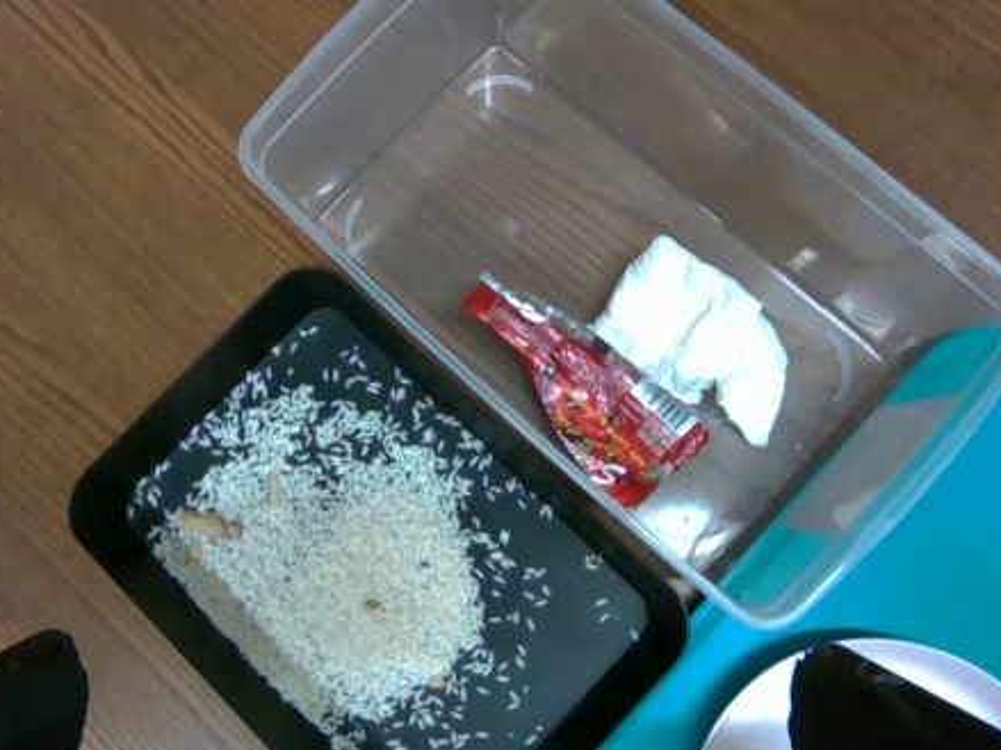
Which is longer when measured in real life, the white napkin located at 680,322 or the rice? the rice
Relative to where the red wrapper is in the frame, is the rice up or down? down
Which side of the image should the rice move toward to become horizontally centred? right
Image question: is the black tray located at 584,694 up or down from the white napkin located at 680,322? down
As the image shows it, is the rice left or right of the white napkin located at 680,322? left
